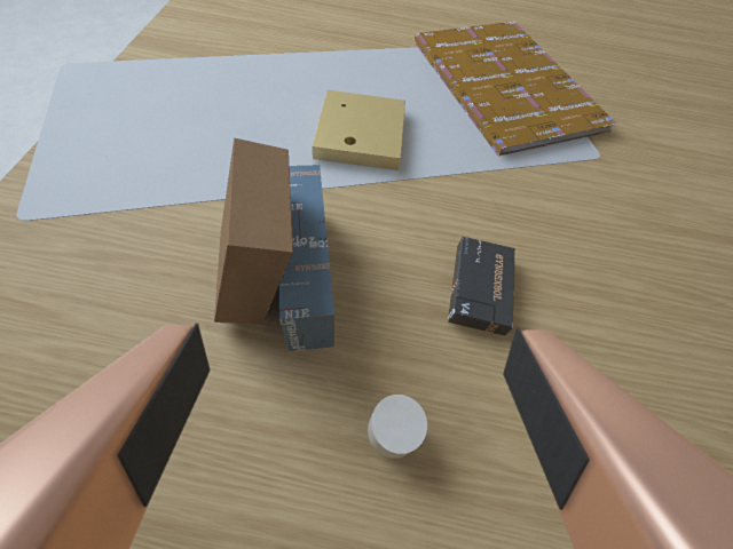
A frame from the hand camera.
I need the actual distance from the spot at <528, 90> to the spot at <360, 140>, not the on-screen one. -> 8.2 inches.
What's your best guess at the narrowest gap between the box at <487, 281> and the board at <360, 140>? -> 3.7 inches.
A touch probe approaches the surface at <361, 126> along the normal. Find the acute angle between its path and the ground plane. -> 90°.
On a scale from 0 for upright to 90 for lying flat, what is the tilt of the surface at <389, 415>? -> 90°.
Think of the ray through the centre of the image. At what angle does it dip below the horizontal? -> 59°.
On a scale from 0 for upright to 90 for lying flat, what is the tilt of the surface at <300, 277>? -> 90°.
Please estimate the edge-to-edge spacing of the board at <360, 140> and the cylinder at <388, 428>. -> 8.3 inches.
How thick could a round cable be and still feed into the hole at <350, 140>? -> 0.4 inches.
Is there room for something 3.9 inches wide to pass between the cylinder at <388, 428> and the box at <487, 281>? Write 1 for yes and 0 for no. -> 0
